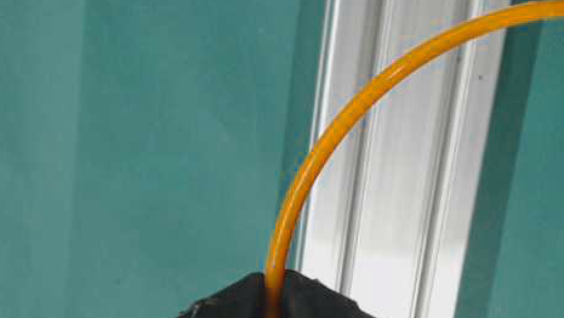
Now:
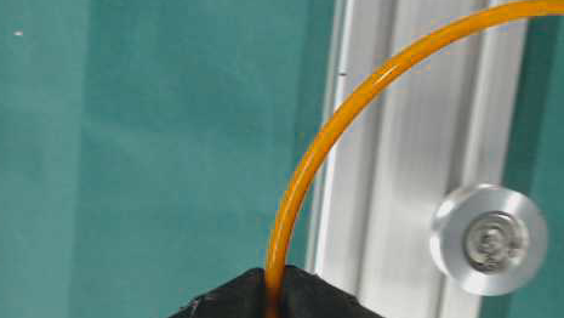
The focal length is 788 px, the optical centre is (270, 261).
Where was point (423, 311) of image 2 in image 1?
[452, 19]
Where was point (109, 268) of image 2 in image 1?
out of view
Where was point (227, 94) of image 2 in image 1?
out of view
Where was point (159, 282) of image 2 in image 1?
[177, 7]
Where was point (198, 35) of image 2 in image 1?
out of view
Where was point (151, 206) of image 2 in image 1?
out of view
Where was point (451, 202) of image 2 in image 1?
out of view
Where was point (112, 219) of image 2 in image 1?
out of view
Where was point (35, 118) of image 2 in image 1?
out of view
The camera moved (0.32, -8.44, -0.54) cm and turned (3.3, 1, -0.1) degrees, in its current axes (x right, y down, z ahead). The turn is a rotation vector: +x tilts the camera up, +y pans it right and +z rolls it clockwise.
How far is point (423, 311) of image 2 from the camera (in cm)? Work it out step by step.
Match in image 1: (452, 19)
Lens distortion: small
With the camera's turn undone = (452, 19) rotated by (-3.3, -1, 0.1) degrees = (435, 69)
Parallax in y = 69 - 311 = -242 px
Pixels from centre = 69 - 261 = -192 px
Depth = (focal length · move down - pixels from centre · move ahead) / parallax = (788 · (-8.44) - (-192) · (-0.54)) / (-242) = (-6650.72 - 103.68) / (-242) = -6754.4 / (-242) = 27.9 cm
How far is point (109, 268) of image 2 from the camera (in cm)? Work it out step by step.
Match in image 1: out of view, so can't triangulate
Depth ≈ 29.7 cm
